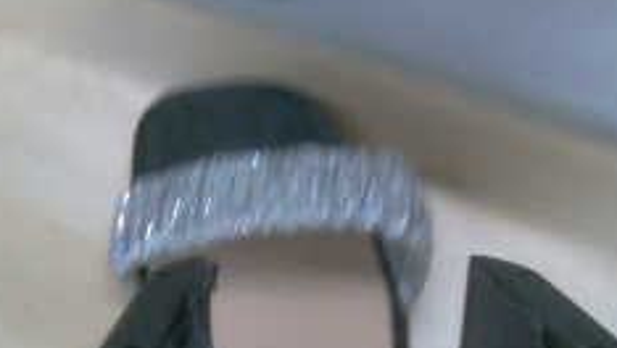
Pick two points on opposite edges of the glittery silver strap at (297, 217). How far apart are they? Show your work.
Real span: about 9.4 cm
Edge pixels: (121, 198), (431, 233)
Apparent span = sqrt((431 - 121)^2 + (233 - 198)^2) = 312 px
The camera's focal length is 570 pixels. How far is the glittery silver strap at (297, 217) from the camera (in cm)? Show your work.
Depth = focal length * real span / apparent span = 570 * 9.4 / 312 = 17.2 cm
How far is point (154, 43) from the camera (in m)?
0.237
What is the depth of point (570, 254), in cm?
18.9
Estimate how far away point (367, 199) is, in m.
0.156
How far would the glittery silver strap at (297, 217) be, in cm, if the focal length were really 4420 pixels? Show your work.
Depth = focal length * real span / apparent span = 4420 * 9.4 / 312 = 133.2 cm
